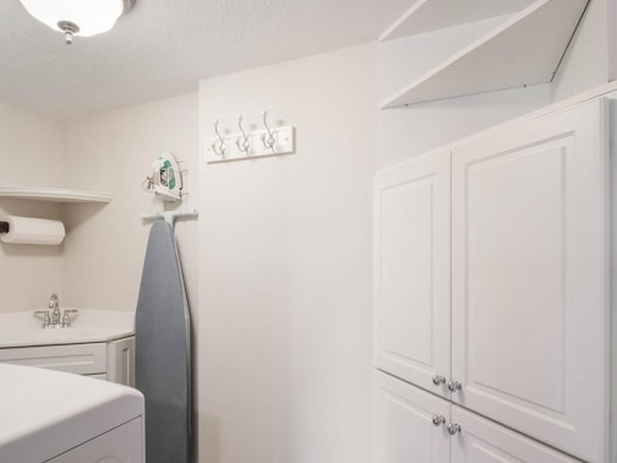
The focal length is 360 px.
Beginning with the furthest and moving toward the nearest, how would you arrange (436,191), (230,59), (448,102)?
(230,59) > (448,102) > (436,191)

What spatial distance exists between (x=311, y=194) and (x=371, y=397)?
95 centimetres

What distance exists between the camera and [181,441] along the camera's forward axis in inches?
71.7

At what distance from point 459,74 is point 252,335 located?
1.41 meters

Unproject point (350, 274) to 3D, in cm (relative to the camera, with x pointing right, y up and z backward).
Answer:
(18, -20, -163)

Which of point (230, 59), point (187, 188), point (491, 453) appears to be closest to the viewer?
point (491, 453)

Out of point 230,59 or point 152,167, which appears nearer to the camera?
point 230,59

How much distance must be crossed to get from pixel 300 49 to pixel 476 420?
63.4 inches

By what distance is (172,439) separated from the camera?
183 cm

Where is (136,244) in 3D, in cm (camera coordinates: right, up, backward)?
(-109, -8, -220)

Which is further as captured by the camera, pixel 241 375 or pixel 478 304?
pixel 241 375

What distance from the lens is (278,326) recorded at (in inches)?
68.3

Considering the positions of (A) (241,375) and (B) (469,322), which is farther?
(A) (241,375)

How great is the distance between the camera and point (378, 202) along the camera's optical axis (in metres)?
1.46

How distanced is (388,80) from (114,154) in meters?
1.76

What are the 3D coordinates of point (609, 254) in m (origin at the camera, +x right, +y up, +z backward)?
(0.62, -0.05, -0.79)

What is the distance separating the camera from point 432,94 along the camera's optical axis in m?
1.47

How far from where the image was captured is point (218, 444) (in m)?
1.78

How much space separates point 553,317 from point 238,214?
1378mm

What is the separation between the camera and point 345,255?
164cm

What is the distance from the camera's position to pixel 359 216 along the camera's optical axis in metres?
1.63

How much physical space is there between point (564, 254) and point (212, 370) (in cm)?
161

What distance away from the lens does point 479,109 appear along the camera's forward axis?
1.43 m
